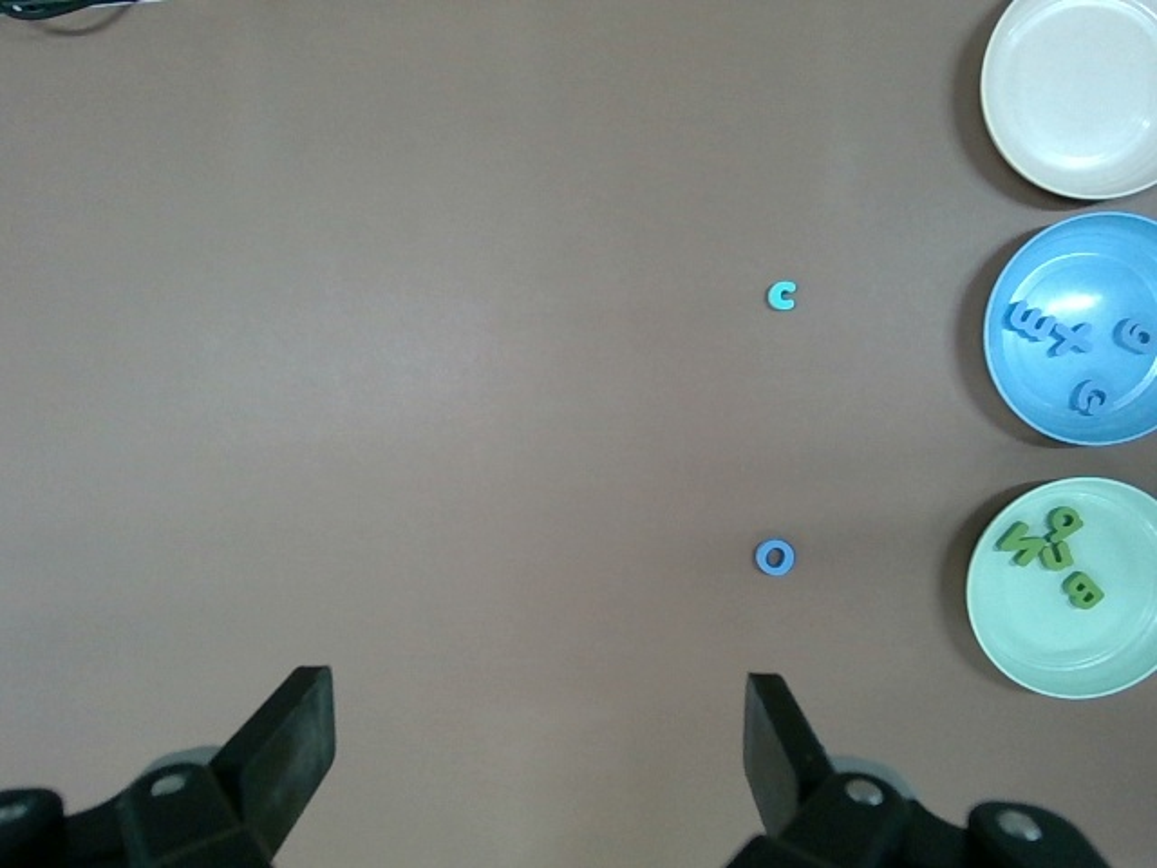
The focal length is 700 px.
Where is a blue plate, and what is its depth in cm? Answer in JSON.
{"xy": [1022, 389], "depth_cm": 61.4}
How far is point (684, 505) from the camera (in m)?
0.639
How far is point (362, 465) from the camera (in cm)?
64.4
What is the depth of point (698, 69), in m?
0.612
